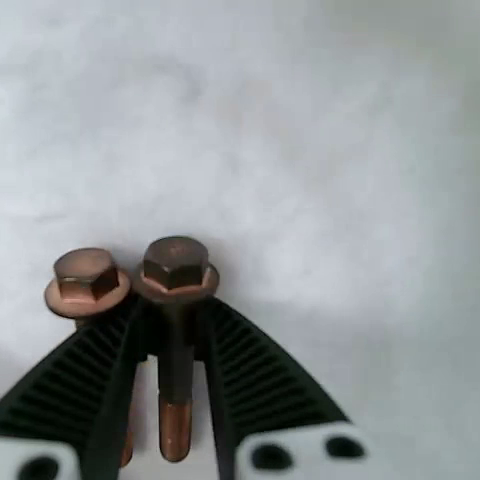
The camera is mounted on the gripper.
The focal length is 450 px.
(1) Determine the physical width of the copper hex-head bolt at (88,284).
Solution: I'd put it at 1.9 centimetres.
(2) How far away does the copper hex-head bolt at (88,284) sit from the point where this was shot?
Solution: Roughly 10.7 centimetres.
